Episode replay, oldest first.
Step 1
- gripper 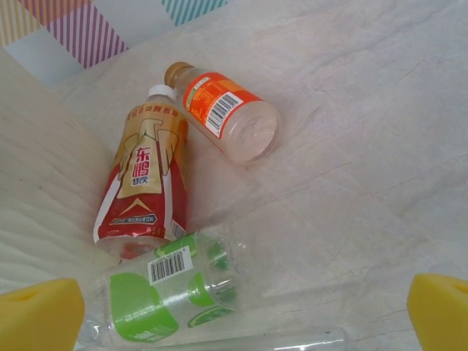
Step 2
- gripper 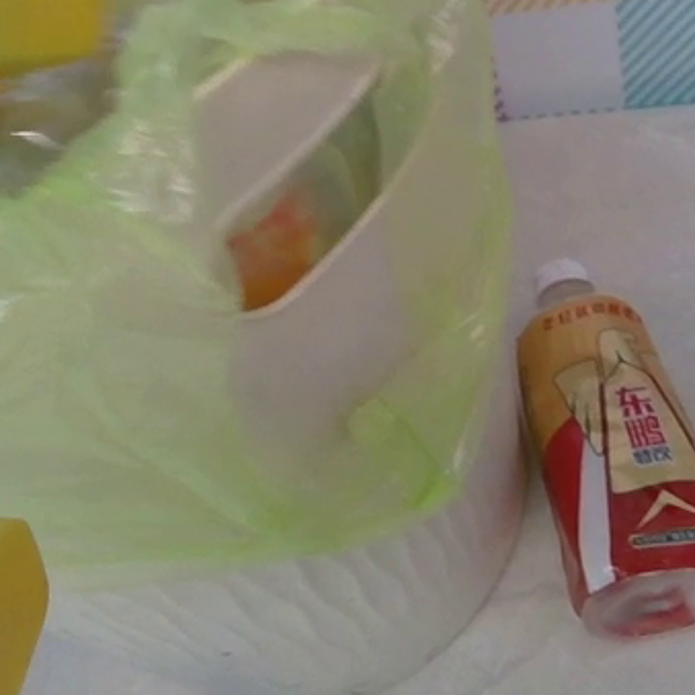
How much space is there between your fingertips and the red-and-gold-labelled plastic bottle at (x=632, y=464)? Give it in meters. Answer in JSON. {"answer_m": 0.252}
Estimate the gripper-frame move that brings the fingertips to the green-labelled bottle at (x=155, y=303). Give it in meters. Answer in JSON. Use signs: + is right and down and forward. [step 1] {"right_m": -0.057, "down_m": 0.103, "forward_m": 0.088}
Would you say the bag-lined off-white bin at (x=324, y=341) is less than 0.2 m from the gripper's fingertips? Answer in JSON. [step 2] {"answer": true}
